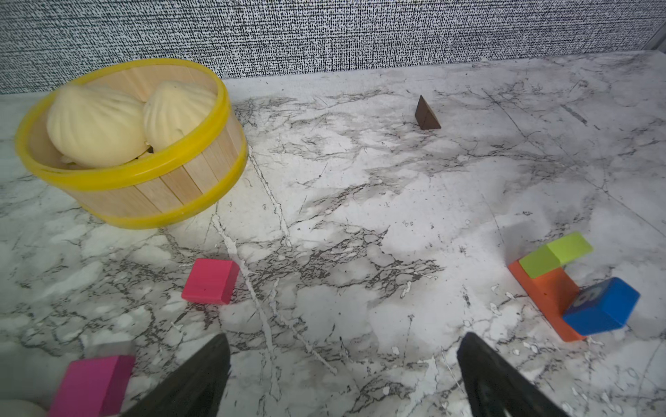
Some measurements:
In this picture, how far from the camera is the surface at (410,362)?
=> Estimated at 16.4 centimeters.
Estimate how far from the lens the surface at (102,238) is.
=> Depth: 21.0 centimeters.
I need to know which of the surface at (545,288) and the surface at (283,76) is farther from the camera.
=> That would be the surface at (283,76).
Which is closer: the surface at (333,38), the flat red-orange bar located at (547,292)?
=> That would be the flat red-orange bar located at (547,292).
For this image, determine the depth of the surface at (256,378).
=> Looks like 15.7 centimeters.
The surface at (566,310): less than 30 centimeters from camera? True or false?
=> true
